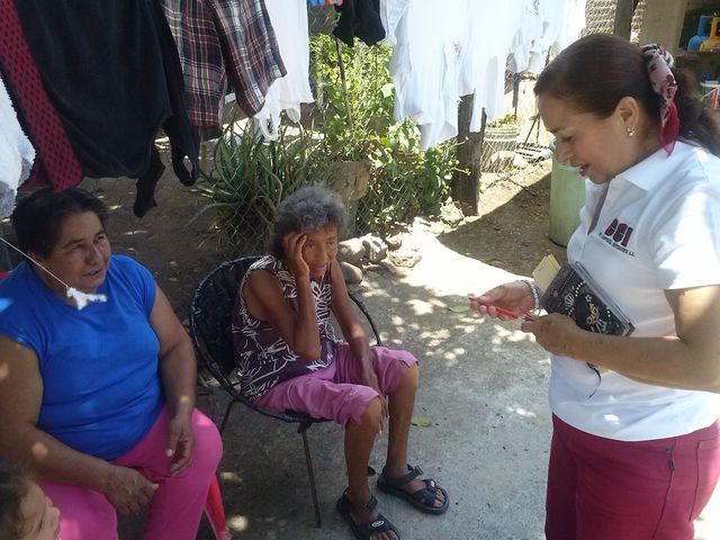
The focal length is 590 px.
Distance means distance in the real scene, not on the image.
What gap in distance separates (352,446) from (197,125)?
1.26 m

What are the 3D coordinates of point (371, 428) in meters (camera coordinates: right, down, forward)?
(0.04, 0.58, 2.17)

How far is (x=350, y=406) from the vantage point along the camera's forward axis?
2.16m

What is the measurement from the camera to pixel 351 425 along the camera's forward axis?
218 cm

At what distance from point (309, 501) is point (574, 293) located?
5.35 ft

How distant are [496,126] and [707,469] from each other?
19.5ft

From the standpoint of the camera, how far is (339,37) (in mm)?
2785

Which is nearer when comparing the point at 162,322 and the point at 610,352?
the point at 610,352

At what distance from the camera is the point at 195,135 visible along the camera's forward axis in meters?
1.95

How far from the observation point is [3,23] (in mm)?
1450

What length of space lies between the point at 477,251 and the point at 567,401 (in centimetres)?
391

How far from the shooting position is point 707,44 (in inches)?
288

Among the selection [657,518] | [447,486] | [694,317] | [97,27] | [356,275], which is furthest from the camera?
[356,275]

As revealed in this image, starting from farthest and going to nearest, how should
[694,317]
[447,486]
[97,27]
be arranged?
[447,486] > [97,27] > [694,317]

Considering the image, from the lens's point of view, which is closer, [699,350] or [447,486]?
[699,350]

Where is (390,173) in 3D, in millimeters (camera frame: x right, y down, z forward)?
(268, -833, 5145)

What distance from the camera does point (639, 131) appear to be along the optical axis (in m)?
1.19

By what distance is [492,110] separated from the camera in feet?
14.1

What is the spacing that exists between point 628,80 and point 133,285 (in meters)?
1.64

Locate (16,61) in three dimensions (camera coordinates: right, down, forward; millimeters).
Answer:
(-861, -523, 1487)

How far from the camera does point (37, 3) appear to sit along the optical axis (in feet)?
4.94

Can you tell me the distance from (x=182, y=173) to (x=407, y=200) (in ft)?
11.7

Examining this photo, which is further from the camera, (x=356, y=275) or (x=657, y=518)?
(x=356, y=275)
